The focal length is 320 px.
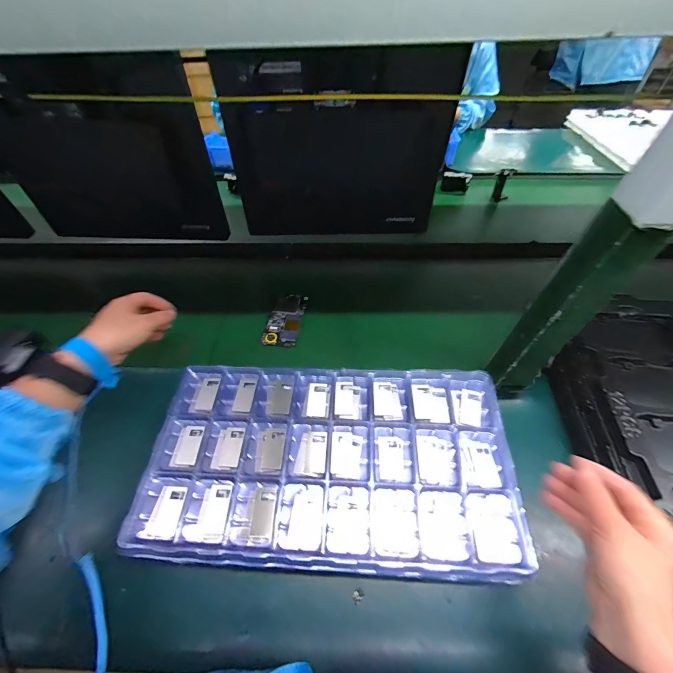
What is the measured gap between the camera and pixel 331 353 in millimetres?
602

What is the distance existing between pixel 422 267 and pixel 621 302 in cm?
36.6

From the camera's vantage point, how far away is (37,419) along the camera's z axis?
0.300 m

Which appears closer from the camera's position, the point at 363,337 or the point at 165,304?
the point at 165,304

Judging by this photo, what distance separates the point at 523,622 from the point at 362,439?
272mm

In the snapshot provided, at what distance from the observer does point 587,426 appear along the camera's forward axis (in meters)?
0.436

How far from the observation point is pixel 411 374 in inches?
15.73

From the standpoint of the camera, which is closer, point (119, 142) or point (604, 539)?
point (604, 539)

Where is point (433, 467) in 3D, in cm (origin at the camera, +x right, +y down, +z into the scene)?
(10.3, 14.0, 34.2)

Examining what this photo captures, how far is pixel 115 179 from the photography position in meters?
0.695

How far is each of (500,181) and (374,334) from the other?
0.560m

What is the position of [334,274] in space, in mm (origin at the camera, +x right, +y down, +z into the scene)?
(-6, -148, 764)

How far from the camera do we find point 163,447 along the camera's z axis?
358 mm

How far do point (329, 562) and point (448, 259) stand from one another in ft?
2.148

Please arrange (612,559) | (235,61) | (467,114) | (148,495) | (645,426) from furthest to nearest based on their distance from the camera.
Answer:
1. (467,114)
2. (235,61)
3. (645,426)
4. (148,495)
5. (612,559)

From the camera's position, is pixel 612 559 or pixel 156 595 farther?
pixel 156 595

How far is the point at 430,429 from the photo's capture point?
0.361 m

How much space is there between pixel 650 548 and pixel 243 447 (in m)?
0.367

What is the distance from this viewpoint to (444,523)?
1.167ft

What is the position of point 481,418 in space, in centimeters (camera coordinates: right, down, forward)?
(16.9, 9.5, 37.1)

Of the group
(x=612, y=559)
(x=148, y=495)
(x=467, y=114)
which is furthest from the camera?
(x=467, y=114)

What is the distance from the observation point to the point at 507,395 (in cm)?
48.8

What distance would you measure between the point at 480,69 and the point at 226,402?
132.7 cm
